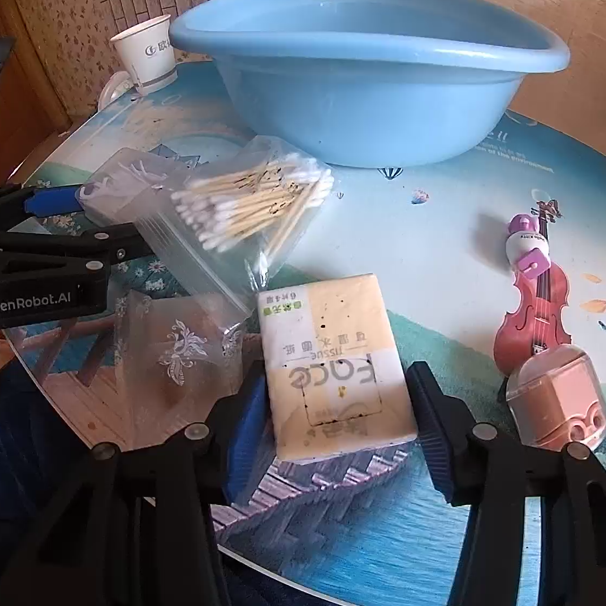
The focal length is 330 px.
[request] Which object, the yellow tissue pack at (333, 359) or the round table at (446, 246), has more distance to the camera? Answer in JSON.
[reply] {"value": "round table"}
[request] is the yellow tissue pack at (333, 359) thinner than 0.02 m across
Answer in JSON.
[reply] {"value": false}
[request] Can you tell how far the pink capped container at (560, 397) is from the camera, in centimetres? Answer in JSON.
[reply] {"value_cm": 9.4}
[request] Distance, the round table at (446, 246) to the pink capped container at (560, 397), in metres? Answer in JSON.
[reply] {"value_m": 0.094}
